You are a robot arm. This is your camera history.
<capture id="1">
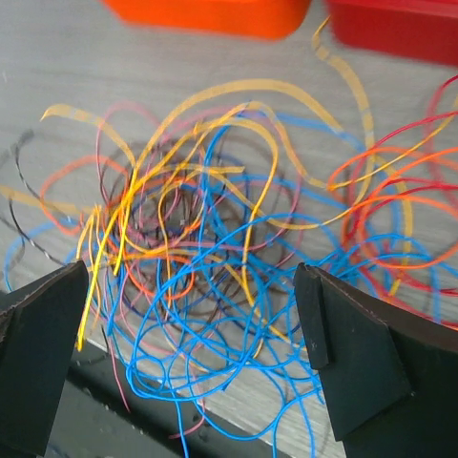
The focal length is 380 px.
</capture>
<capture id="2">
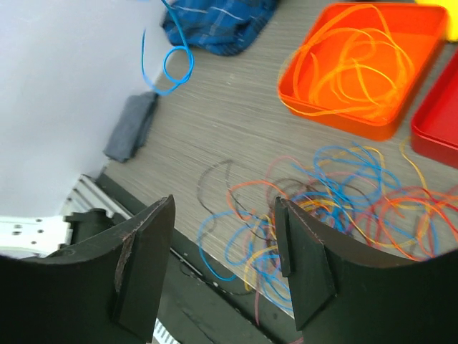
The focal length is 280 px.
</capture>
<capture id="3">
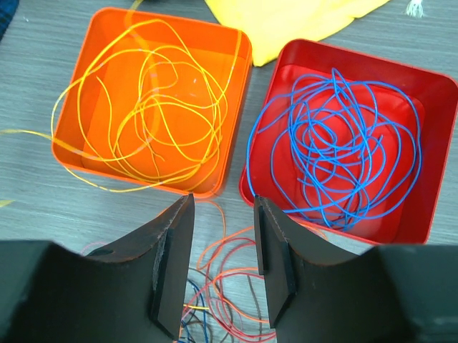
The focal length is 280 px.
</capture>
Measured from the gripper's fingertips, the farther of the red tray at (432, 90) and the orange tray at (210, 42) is the red tray.
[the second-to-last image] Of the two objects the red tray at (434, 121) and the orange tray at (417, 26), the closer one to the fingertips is the red tray.
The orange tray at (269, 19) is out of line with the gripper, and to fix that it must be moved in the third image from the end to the left.
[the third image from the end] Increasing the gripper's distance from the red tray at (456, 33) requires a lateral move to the left.
